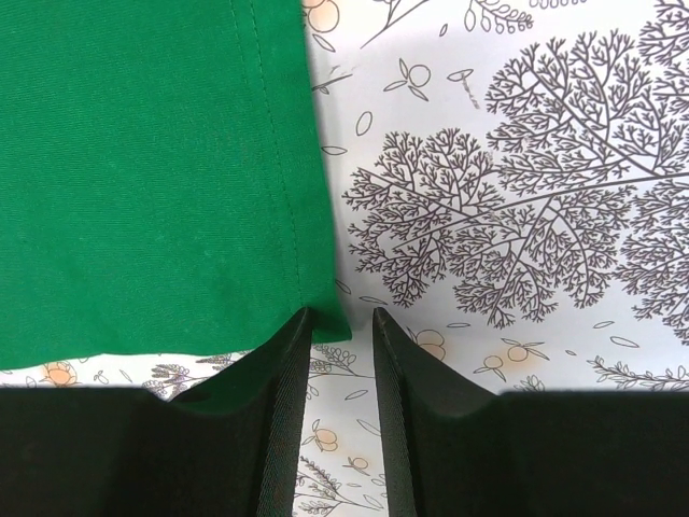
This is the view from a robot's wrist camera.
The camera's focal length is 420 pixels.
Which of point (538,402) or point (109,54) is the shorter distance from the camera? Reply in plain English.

Out of point (538,402) and point (109,54), closest to the camera is point (538,402).

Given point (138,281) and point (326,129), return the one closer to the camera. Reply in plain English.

From the camera's viewpoint, the closer of point (138,281) and point (326,129) is point (326,129).

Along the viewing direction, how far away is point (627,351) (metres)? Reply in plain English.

Point (627,351) appears at a camera distance of 0.14m.

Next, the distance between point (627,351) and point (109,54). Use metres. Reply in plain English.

Measured in 3D, the distance from point (627,351) to point (109,54) is 0.19m.

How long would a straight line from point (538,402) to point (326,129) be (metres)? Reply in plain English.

distance from point (538,402) to point (326,129) is roughly 0.11m

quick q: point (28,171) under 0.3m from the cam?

yes

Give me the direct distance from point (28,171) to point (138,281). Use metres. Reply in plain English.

Straight-line distance, point (28,171) to point (138,281): 0.05m.

